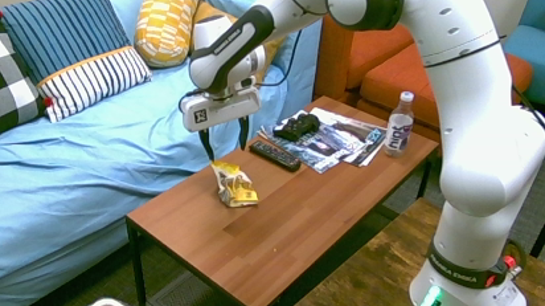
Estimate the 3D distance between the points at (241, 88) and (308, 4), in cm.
36.7
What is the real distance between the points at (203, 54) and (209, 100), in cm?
19.5
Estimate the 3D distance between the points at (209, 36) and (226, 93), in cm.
14.0
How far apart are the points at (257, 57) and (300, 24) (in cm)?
18.6
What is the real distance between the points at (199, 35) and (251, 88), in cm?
19.0
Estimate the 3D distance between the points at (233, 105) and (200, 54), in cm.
23.4
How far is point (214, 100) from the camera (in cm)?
123.6
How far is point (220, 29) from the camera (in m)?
1.138
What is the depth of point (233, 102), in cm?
126.8
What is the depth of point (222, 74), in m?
1.045
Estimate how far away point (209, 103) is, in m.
1.239
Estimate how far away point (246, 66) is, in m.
1.103
